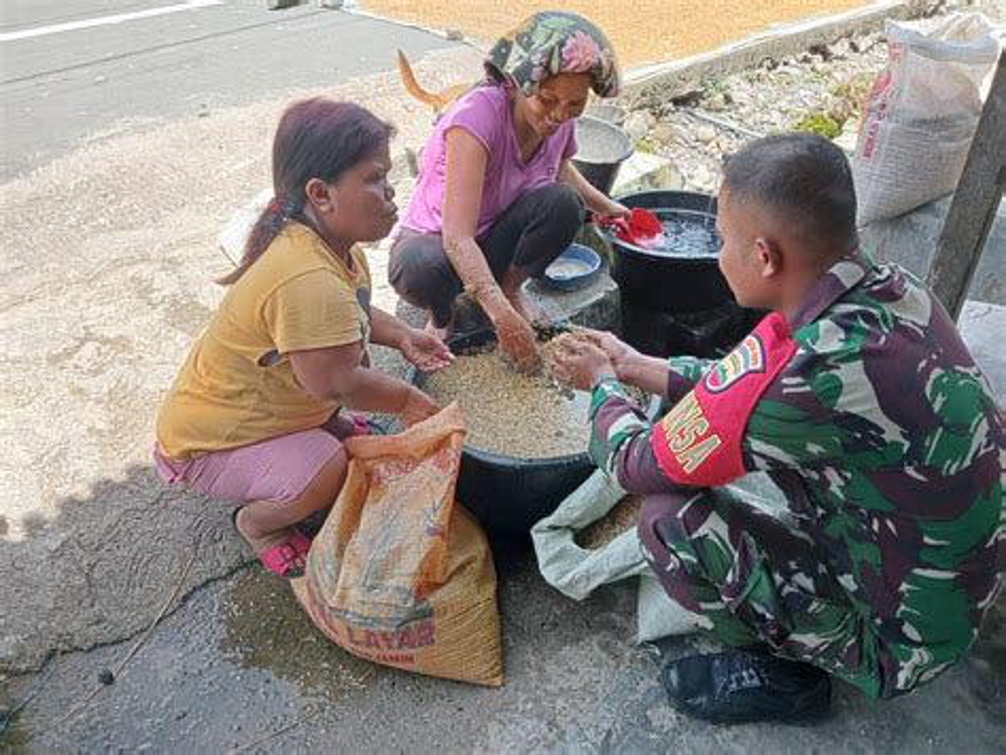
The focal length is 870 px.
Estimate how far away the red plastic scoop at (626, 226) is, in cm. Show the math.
Edge pixels: (608, 234), (659, 219)
Actual size ≈ 19.4 cm
Size in pixels = √((659 − 608)² + (234 − 219)²) = 53 px
Distance = focal length × actual size ÷ size in pixels = 870 × 19.4 ÷ 53 = 318.5 cm
